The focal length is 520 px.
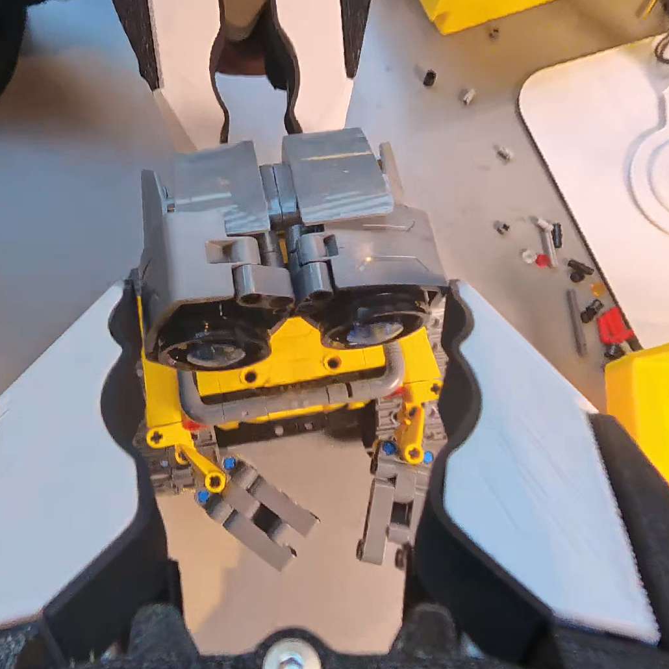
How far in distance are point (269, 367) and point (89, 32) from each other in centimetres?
32.0

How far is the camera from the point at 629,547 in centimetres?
7.1

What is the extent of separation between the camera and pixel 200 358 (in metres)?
0.142

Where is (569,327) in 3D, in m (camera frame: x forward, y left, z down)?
(0.338, -0.145, -0.005)

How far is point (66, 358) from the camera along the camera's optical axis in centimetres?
9.8

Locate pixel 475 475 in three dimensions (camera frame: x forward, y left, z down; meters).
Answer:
(0.079, -0.020, 0.021)

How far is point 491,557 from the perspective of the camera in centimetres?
6.8

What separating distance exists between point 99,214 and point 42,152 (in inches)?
2.38

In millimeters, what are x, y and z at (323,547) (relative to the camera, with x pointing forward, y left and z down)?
(292, 8, 119)

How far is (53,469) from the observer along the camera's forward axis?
7.5 centimetres

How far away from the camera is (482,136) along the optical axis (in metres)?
0.366

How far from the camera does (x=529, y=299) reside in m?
0.340

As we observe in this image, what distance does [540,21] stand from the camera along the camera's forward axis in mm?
393

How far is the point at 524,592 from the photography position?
0.064 m
